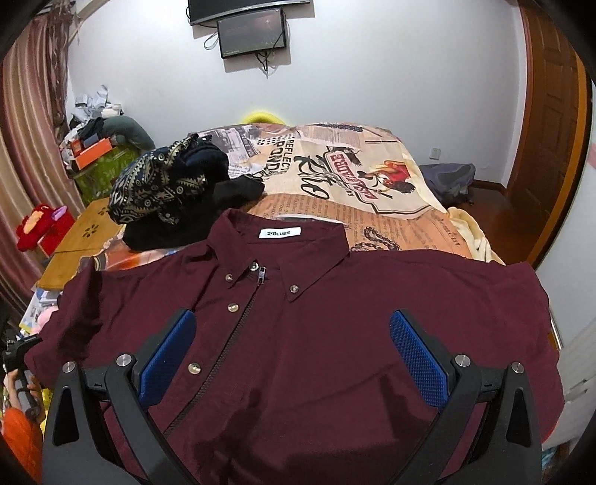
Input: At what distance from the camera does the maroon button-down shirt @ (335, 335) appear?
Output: 0.20 m
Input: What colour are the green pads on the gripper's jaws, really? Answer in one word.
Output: Blue
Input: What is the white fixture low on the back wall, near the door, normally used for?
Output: Plugging in electrical devices
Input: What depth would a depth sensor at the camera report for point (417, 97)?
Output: 1.10 m
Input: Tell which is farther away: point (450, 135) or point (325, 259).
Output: Point (450, 135)
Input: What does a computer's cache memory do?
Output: It keeps frequently used data close at hand so the processor can reach it faster.
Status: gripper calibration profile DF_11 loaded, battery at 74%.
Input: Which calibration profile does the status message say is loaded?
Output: DF_11
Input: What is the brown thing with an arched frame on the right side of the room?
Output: It is a wooden door.
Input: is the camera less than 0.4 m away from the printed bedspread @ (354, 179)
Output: No
